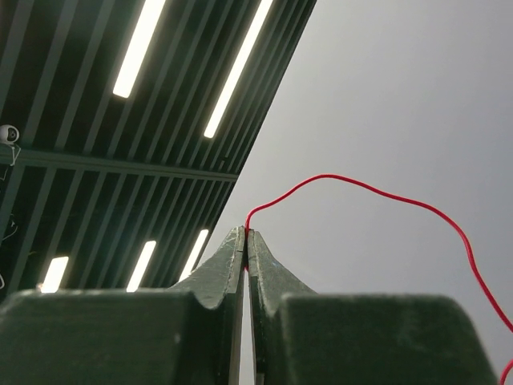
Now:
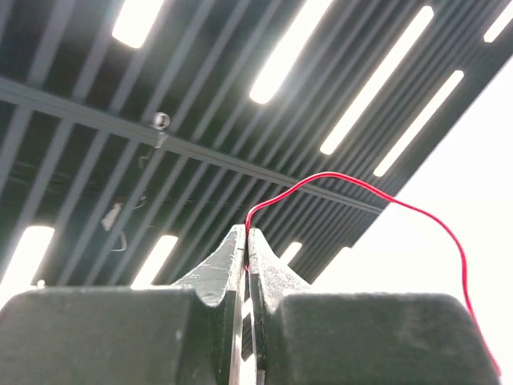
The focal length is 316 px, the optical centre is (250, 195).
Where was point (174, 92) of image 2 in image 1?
[16, 100]
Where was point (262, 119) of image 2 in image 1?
[132, 112]
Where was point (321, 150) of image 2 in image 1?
[204, 135]
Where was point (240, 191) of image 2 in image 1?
[129, 191]
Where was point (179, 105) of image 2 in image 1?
[27, 114]
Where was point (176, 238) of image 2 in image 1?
[67, 258]
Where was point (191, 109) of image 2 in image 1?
[45, 115]
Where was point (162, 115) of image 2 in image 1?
[9, 128]
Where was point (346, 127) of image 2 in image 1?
[223, 108]
